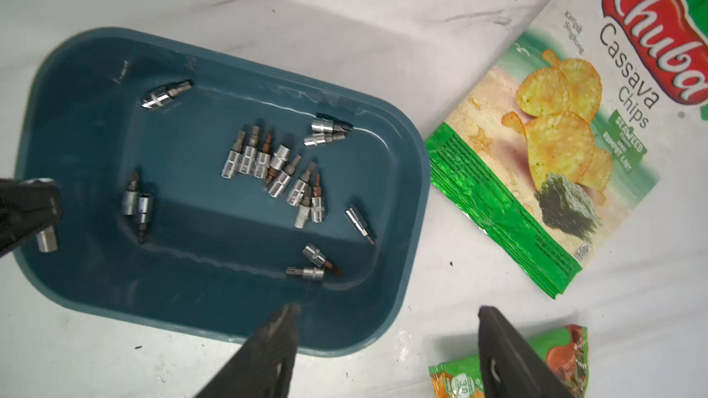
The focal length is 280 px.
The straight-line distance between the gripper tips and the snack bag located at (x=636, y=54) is 301 millimeters.
